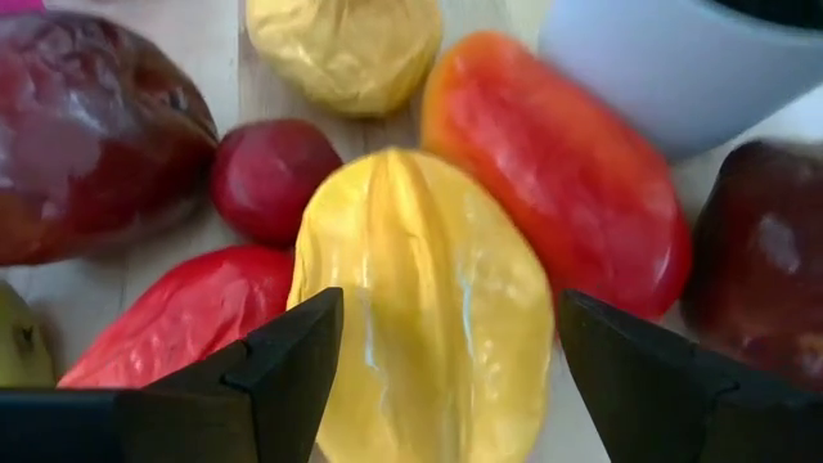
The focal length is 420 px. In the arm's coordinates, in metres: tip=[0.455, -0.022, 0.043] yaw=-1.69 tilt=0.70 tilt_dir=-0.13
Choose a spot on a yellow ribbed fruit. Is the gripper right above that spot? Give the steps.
Yellow ribbed fruit: pixel (418, 296)
Spot straight below the gripper: (452, 304)
Error right in the image ≈ -0.009 m
Error up in the image ≈ 0.001 m
Image right, in the arm's axes = (cos(yaw), sin(yaw)) = (cos(-1.69), sin(-1.69)) = (-0.119, -0.993)
Image up, in the arm's axes = (-sin(yaw), cos(yaw)) = (0.993, -0.119)
Move = error right × image right + error up × image up = -0.009 × (-0.119, -0.993) + 0.001 × (0.993, -0.119) = (0.002, 0.009) m
Goal = tip + move = (0.455, -0.022) + (0.002, 0.009) = (0.457, -0.013) m
Length of the move = √(0.002² + 0.009²) = 0.009 m
Lined up (within 0.02 m)? 0.009 < 0.02, so yes
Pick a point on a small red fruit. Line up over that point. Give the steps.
Small red fruit: pixel (269, 174)
Spot straight below the gripper: (452, 304)
Error right in the image ≈ -0.054 m
Error up in the image ≈ 0.042 m
Image right, in the arm's axes = (cos(yaw), sin(yaw)) = (cos(-1.69), sin(-1.69)) = (-0.119, -0.993)
Image up, in the arm's axes = (-sin(yaw), cos(yaw)) = (0.993, -0.119)
Move = error right × image right + error up × image up = -0.054 × (-0.119, -0.993) + 0.042 × (0.993, -0.119) = (0.048, 0.049) m
Goal = tip + move = (0.455, -0.022) + (0.048, 0.049) = (0.503, 0.027) m
Length of the move = √(0.048² + 0.049²) = 0.069 m
Lined up to begin with (within 0.02 m)? 0.069 ≥ 0.02, so no
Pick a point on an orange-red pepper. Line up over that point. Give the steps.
Orange-red pepper: pixel (553, 180)
Spot straight below the gripper: (452, 304)
Error right in the image ≈ 0.032 m
Error up in the image ≈ 0.038 m
Image right, in the arm's axes = (cos(yaw), sin(yaw)) = (cos(-1.69), sin(-1.69)) = (-0.119, -0.993)
Image up, in the arm's axes = (-sin(yaw), cos(yaw)) = (0.993, -0.119)
Move = error right × image right + error up × image up = 0.032 × (-0.119, -0.993) + 0.038 × (0.993, -0.119) = (0.034, -0.036) m
Goal = tip + move = (0.455, -0.022) + (0.034, -0.036) = (0.489, -0.058) m
Length of the move = √(0.034² + (-0.036)²) = 0.050 m
Lined up to begin with (within 0.02 m)? 0.050 ≥ 0.02, so no
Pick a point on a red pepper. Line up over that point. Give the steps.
Red pepper: pixel (180, 320)
Spot straight below the gripper: (452, 304)
Error right in the image ≈ -0.073 m
Error up in the image ≈ -0.004 m
Image right, in the arm's axes = (cos(yaw), sin(yaw)) = (cos(-1.69), sin(-1.69)) = (-0.119, -0.993)
Image up, in the arm's axes = (-sin(yaw), cos(yaw)) = (0.993, -0.119)
Move = error right × image right + error up × image up = -0.073 × (-0.119, -0.993) + (-0.004) × (0.993, -0.119) = (0.005, 0.073) m
Goal = tip + move = (0.455, -0.022) + (0.005, 0.073) = (0.460, 0.051) m
Length of the move = √(0.005² + 0.073²) = 0.073 m
Lined up to begin with (within 0.02 m)? 0.073 ≥ 0.02, so no
